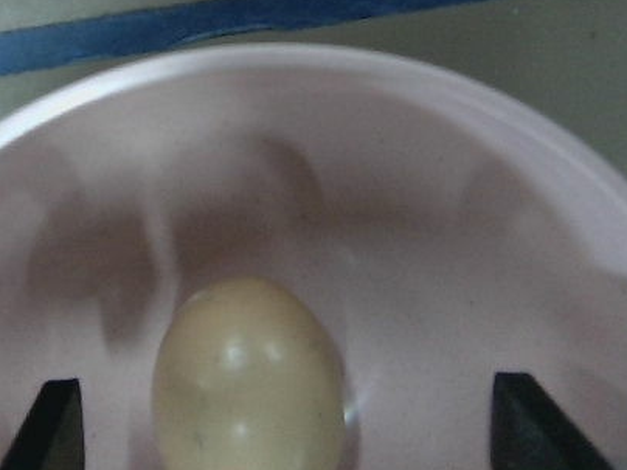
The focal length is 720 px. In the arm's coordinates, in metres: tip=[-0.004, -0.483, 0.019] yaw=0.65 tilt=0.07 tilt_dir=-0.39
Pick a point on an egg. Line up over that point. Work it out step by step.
Egg: at (247, 373)
Spot straight below the gripper: (282, 400)
Gap right in the image ≈ -0.008 m
Gap up in the image ≈ 0.012 m
Image right, in the arm's axes = (cos(yaw), sin(yaw)) = (cos(0.65), sin(0.65)) = (0.796, 0.605)
Image up, in the arm's axes = (-sin(yaw), cos(yaw)) = (-0.605, 0.796)
Move = gap right * image right + gap up * image up = -0.008 * (0.796, 0.605) + 0.012 * (-0.605, 0.796) = (-0.014, 0.005) m
New position = tip + move = (-0.004, -0.483) + (-0.014, 0.005) = (-0.018, -0.478) m
Length of the move = sqrt((-0.014)^2 + 0.005^2) = 0.015 m
Lined up before the move (within 0.02 m)? 0.015 < 0.02, so yes
